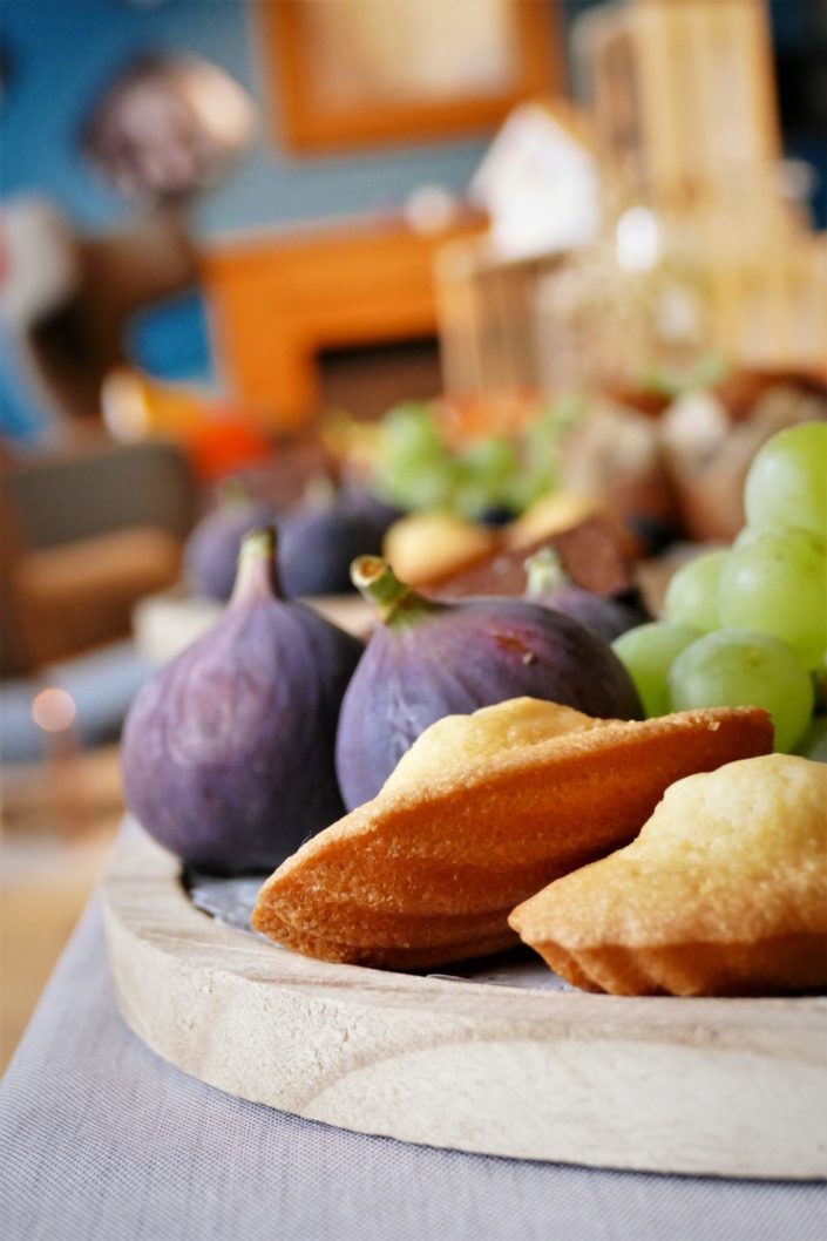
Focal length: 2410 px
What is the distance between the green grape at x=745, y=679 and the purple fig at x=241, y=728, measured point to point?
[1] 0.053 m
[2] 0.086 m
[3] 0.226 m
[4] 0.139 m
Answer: 2
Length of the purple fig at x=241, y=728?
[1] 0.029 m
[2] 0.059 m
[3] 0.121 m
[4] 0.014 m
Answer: 2
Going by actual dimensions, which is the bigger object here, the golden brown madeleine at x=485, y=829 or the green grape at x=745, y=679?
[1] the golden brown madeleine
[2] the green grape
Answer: 1
